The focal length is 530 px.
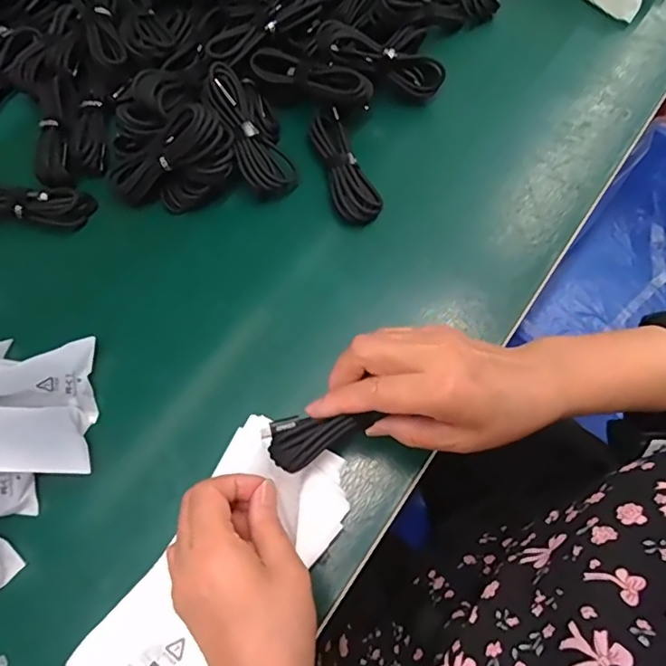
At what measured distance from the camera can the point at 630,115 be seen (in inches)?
19.07

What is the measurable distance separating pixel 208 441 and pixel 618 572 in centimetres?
26.5

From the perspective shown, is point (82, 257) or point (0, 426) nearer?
point (0, 426)

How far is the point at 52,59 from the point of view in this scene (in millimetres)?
469

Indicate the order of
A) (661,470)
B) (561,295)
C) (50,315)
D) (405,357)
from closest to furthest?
1. (661,470)
2. (405,357)
3. (50,315)
4. (561,295)

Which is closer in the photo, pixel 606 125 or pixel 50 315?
pixel 50 315

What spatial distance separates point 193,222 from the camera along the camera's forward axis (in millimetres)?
447

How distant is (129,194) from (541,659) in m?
0.414

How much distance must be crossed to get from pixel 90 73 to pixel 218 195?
16.5 centimetres

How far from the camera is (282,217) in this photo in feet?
1.479

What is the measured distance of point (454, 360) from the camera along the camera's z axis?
0.299 meters

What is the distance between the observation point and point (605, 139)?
47.8 cm

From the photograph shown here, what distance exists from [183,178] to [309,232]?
11.0 cm

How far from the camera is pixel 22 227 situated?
44.6cm

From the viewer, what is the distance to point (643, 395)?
0.315 meters

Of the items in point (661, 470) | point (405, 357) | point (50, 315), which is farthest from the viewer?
point (50, 315)

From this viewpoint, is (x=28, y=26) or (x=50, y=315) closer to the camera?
(x=50, y=315)

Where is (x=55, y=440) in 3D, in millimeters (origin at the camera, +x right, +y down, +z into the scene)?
(-187, 72, 358)

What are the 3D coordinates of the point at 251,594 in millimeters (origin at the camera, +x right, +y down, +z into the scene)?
(-41, 131, 266)

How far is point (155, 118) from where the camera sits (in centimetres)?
41.6

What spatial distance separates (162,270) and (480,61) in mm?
374

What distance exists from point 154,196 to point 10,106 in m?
0.183

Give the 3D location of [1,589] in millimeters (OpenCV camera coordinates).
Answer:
(-214, 166, 343)
